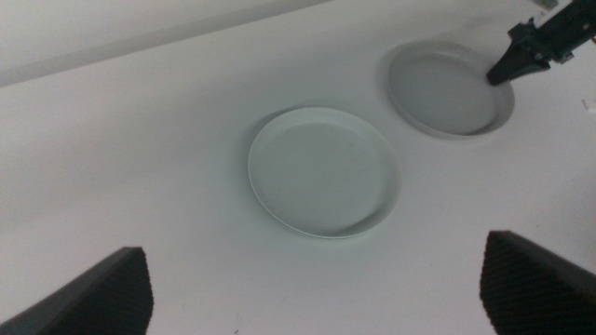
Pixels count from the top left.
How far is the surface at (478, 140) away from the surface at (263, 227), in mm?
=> Roughly 328 millimeters.
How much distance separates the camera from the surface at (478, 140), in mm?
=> The depth is 590 millimeters.
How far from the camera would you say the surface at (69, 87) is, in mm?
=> Estimated at 536 millimeters.
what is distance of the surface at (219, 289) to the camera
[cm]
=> Estimated at 43.4 centimeters.
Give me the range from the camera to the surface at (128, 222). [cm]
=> 45.5 centimeters from the camera.
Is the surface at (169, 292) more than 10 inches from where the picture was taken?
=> Yes
